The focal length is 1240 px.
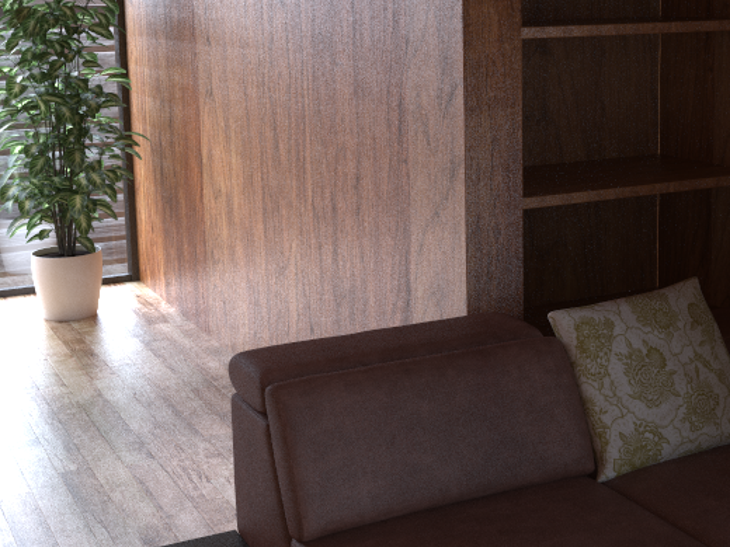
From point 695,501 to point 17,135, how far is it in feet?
11.4

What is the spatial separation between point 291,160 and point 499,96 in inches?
43.1

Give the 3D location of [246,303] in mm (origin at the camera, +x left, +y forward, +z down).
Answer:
(391, 4184, 98)

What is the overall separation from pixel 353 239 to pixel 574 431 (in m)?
1.05

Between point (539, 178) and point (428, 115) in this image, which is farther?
point (539, 178)

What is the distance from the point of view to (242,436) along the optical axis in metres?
2.44

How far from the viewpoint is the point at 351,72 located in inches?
125

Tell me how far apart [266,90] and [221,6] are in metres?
0.48

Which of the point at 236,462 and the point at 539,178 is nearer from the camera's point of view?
the point at 236,462

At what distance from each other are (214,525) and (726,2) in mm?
1801

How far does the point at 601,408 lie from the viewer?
244cm

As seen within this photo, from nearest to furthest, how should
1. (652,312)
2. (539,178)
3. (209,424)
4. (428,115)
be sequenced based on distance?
1. (652,312)
2. (428,115)
3. (539,178)
4. (209,424)

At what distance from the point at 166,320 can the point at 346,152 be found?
5.98 feet

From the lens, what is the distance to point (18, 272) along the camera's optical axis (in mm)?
5347

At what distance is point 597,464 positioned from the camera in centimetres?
245

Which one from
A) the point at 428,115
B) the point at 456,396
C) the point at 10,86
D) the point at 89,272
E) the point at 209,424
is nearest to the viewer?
the point at 456,396

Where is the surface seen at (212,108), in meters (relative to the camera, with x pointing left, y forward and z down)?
(0.52, 4.28, -0.57)

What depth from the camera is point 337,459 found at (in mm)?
2232

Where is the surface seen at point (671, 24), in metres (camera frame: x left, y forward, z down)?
(-0.71, 2.82, -0.58)

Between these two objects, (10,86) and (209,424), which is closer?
(209,424)

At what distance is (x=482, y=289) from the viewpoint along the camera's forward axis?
9.03 feet

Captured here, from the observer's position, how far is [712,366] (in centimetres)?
254

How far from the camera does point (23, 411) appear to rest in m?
3.89
